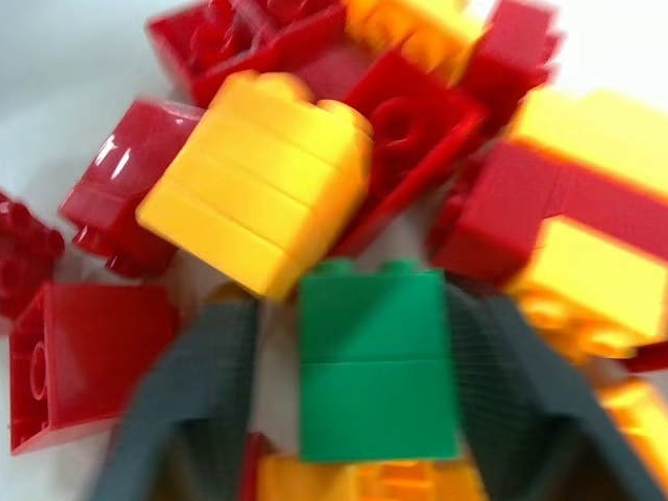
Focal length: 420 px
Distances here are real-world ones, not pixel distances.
What is the Euclidean distance between the spot at pixel 60,388 and the spot at pixel 195,169? Roughly is fine.
Answer: 0.05 m
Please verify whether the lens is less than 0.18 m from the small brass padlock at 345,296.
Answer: small brass padlock not found
Estimate the camera's range to the yellow brick at 262,192. Roughly is fine.
Answer: 0.08 m
camera to the spot at pixel 341,288 distance pls
Roughly is fine.
Answer: 0.09 m
